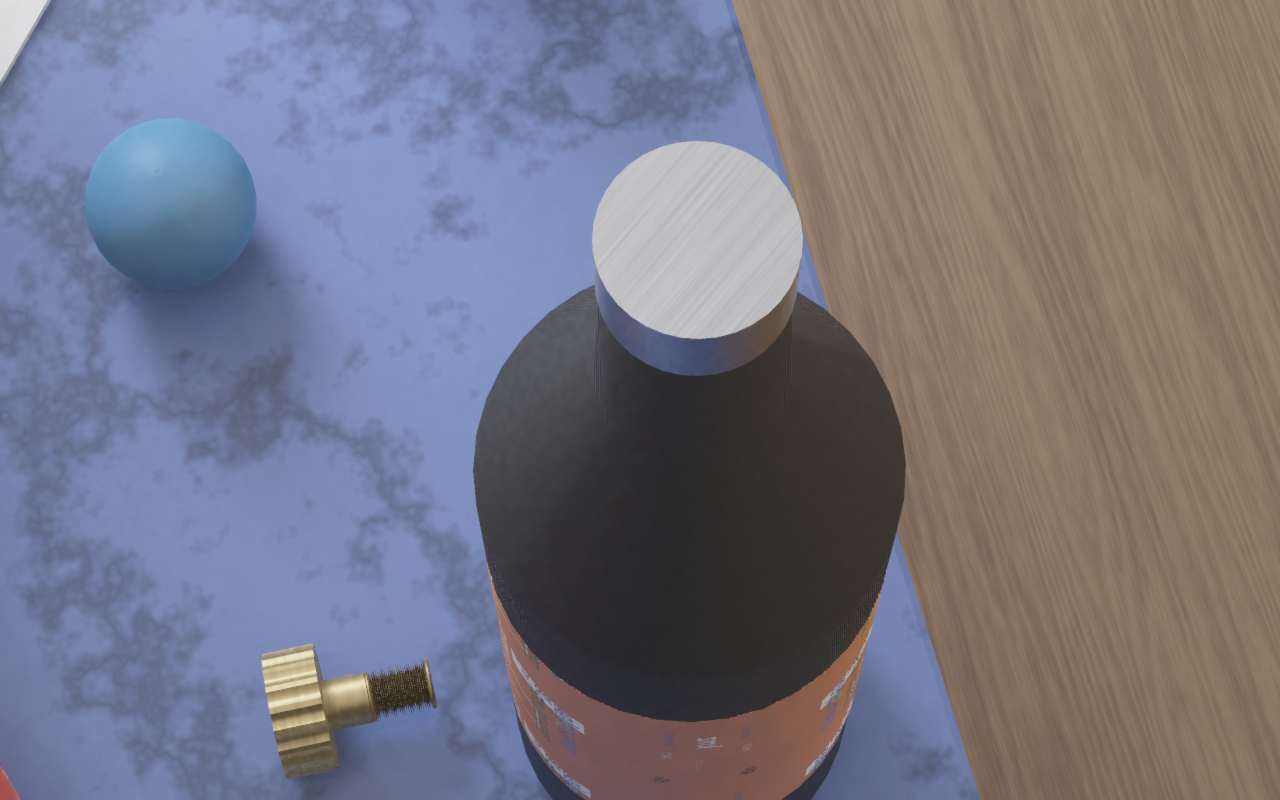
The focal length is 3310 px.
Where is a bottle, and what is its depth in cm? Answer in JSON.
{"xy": [688, 500], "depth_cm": 53.2}
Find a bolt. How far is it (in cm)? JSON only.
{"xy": [331, 705], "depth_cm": 73.7}
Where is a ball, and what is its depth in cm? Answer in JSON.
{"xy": [170, 203], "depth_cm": 75.3}
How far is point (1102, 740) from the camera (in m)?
1.523
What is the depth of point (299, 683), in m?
0.730
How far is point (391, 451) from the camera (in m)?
0.775
